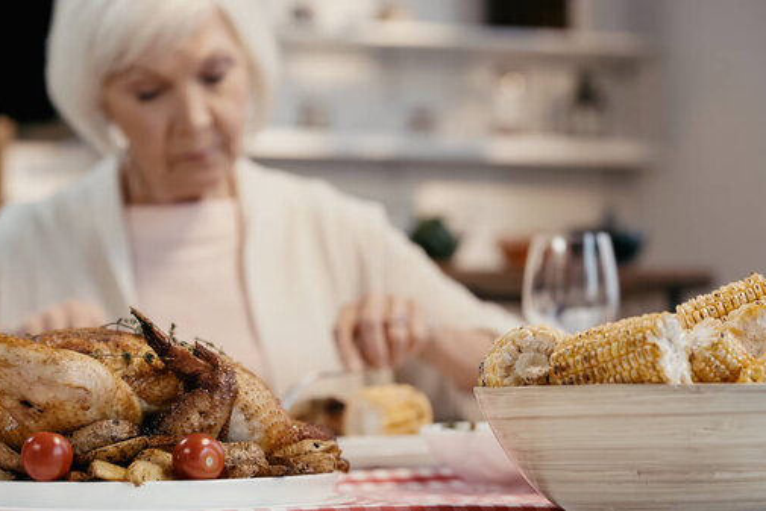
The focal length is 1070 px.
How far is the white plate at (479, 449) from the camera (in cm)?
90.2
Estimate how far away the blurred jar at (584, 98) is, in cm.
405.9
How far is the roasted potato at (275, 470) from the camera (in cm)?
66.3
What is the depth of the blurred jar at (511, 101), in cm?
403.5
